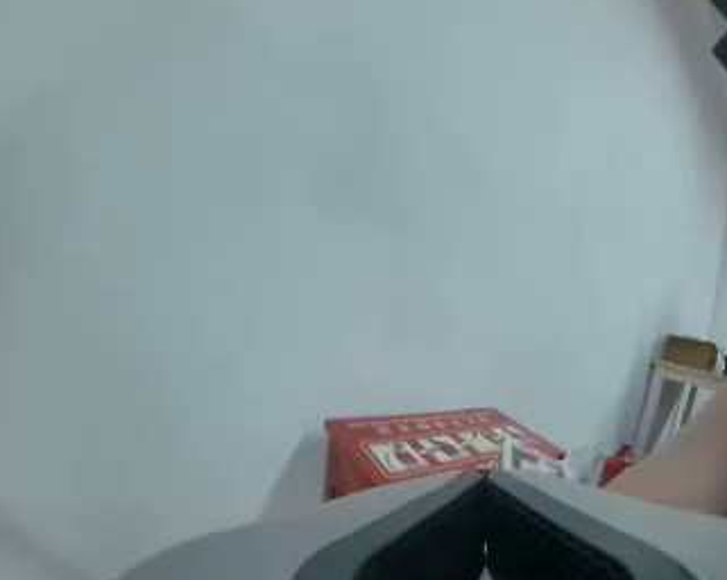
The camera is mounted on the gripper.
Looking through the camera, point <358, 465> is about 356 millimetres away.
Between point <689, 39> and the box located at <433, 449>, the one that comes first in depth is the box located at <433, 449>.
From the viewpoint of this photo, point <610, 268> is 771 millimetres away.
